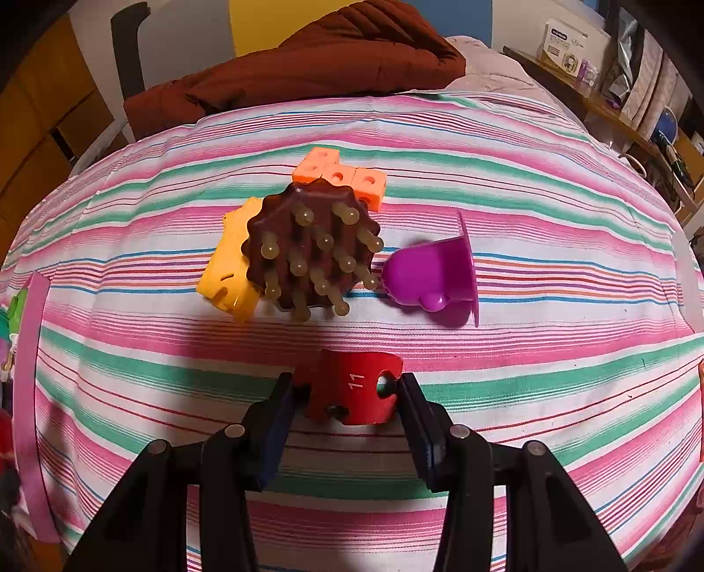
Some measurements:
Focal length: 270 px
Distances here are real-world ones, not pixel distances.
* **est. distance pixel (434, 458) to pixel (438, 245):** 90 mm.
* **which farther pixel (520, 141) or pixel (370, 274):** Pixel (520, 141).
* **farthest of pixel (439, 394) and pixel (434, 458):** Pixel (439, 394).
